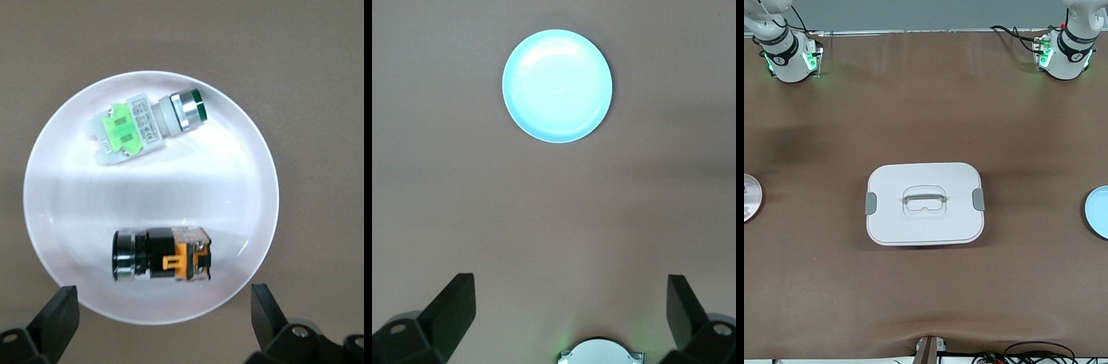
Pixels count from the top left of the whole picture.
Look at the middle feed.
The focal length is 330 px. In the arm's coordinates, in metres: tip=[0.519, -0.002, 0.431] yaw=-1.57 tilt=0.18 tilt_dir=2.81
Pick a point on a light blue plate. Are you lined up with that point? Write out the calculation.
Light blue plate: pixel (558, 87)
Going straight down, the gripper lands at: (599, 142)
Error right in the image: about -0.067 m
Error up in the image: about 0.099 m
Image right, in the arm's axes = (cos(yaw), sin(yaw)) = (cos(-1.57), sin(-1.57)) = (0.001, -1.000)
Image up, in the arm's axes = (-sin(yaw), cos(yaw)) = (1.000, 0.001)
Move = error right * image right + error up * image up = -0.067 * (0.001, -1.000) + 0.099 * (1.000, 0.001) = (0.099, 0.067) m
New position = tip + move = (0.519, -0.002) + (0.099, 0.067) = (0.618, 0.065) m
Length of the move = sqrt(0.099^2 + 0.067^2) = 0.120 m
Lined up (within 0.02 m)? 0.120 >= 0.02, so no
